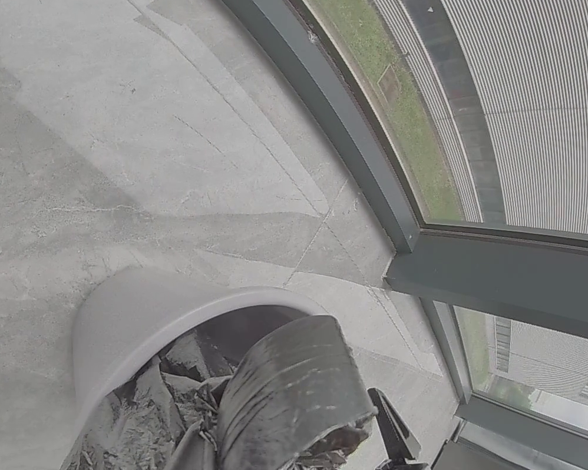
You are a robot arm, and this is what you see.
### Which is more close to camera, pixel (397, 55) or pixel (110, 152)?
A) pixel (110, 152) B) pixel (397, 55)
A) pixel (110, 152)

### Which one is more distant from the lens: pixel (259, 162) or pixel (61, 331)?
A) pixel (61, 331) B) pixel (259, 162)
B) pixel (259, 162)

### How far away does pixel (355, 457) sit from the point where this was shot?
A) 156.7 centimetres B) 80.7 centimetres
B) 80.7 centimetres

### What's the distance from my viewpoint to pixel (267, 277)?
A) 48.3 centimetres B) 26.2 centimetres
A) 48.3 centimetres

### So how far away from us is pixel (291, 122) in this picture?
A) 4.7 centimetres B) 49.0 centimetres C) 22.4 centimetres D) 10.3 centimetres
B) 49.0 centimetres

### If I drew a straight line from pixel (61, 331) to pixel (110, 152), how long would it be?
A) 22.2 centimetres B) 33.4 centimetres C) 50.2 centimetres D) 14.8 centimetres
A) 22.2 centimetres

